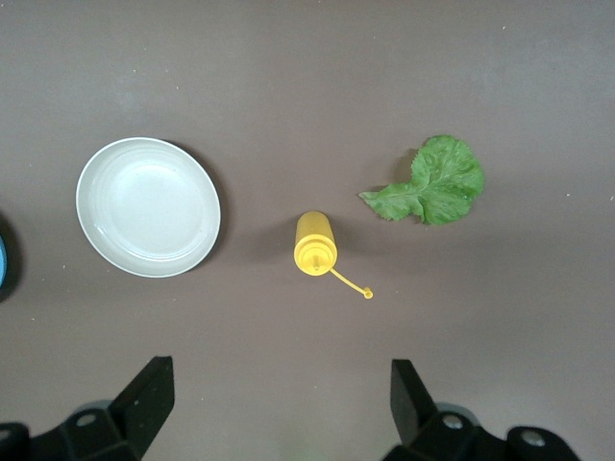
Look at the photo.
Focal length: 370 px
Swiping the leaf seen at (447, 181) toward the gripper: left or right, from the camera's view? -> Left
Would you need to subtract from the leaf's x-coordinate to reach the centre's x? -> Yes
